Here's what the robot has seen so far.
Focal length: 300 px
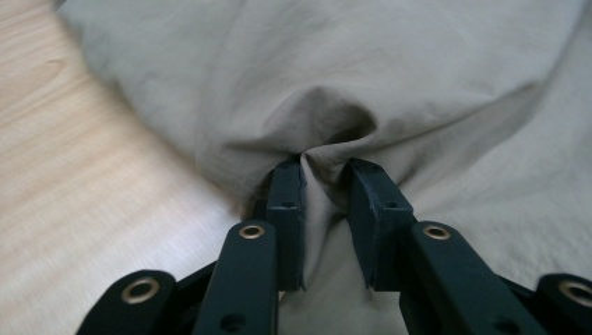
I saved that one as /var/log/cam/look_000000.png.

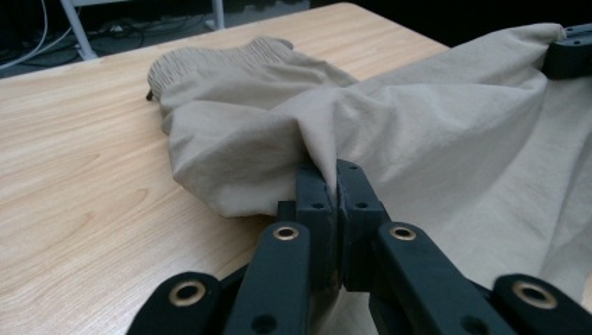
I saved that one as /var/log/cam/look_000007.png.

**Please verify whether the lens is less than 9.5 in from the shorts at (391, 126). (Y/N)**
Y

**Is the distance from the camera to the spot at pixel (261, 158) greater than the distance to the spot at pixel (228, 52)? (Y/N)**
N

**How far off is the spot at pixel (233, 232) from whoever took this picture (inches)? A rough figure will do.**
9 in

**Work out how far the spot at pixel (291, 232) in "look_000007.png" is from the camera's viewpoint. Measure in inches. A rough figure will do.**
3 in

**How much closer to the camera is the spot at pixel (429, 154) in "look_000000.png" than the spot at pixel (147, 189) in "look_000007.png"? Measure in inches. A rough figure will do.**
6 in

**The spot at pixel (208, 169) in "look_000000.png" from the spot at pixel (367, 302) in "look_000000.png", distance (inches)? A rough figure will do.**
2 in

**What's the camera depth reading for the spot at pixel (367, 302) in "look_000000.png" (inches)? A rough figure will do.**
3 in

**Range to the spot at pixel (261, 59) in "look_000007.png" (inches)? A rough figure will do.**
13 in

